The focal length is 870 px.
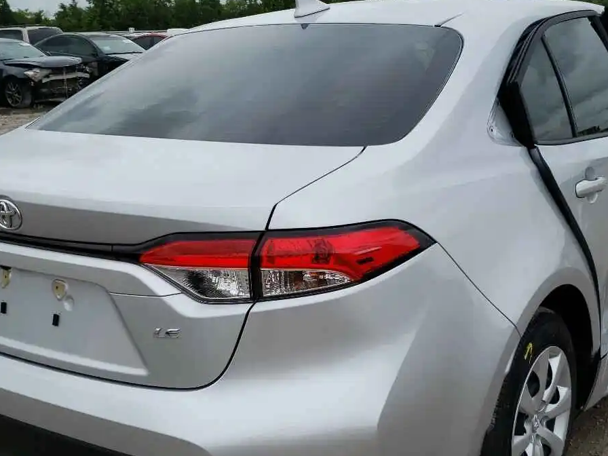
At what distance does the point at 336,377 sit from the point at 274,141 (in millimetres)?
735

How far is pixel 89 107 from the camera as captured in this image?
10.2 feet

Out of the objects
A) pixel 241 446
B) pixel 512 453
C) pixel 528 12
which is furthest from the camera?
pixel 528 12

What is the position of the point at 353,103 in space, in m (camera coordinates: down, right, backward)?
(-0.37, 0.15, -2.60)

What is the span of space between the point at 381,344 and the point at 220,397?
41 centimetres

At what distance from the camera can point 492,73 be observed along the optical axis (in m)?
2.75

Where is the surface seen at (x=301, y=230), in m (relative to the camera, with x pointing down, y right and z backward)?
(0.01, 0.00, -2.04)

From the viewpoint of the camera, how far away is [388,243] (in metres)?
2.12

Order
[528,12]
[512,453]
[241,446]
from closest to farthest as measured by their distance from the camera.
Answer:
1. [241,446]
2. [512,453]
3. [528,12]

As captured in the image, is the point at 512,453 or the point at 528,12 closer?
the point at 512,453

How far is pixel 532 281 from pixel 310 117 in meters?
0.81

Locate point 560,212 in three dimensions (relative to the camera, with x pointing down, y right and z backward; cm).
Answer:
(-5, 84, -280)

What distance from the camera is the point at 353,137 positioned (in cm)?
241

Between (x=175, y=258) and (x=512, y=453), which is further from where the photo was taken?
(x=512, y=453)

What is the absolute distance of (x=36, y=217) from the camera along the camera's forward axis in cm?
227

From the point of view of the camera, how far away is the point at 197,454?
2.03m

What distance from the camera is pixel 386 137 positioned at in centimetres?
240

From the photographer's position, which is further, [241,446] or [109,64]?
[109,64]

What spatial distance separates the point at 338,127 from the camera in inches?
97.5

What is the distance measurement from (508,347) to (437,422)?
13.6 inches

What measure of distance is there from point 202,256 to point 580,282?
142cm

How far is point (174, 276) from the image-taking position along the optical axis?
208 cm

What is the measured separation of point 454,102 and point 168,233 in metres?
0.99
